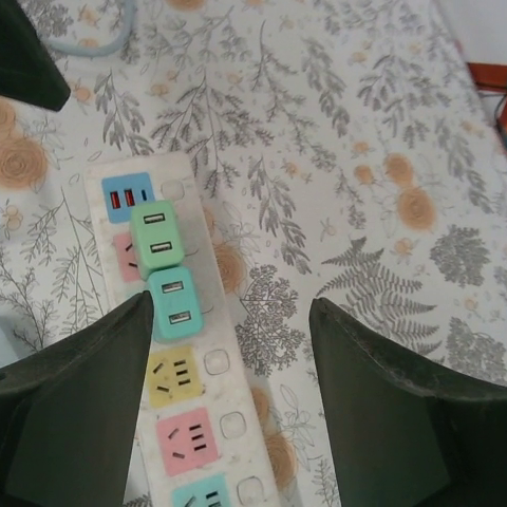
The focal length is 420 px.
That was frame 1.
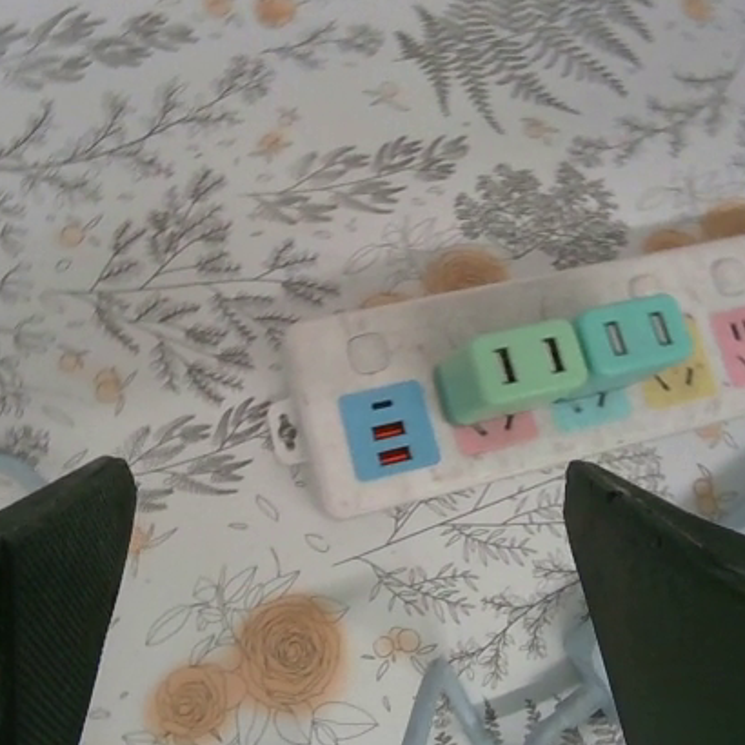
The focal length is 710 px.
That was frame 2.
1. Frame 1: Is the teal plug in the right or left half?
left
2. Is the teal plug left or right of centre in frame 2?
right
